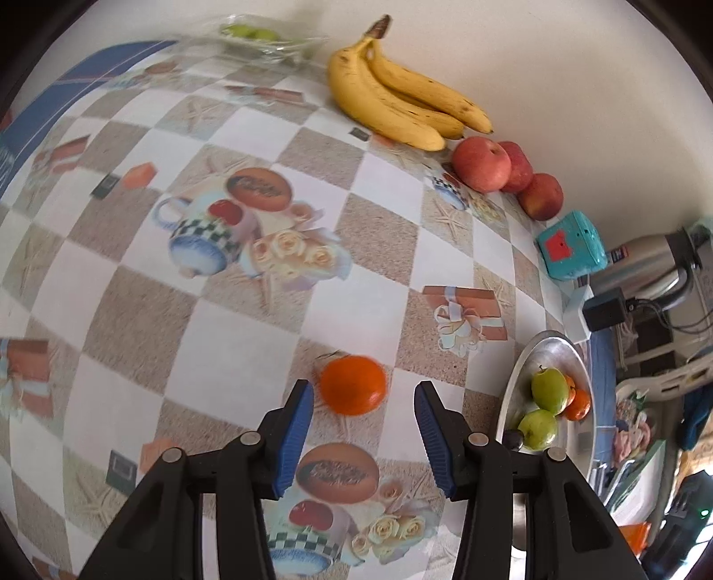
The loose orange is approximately 3.7 cm in width.
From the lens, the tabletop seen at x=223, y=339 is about 14.1 cm away.
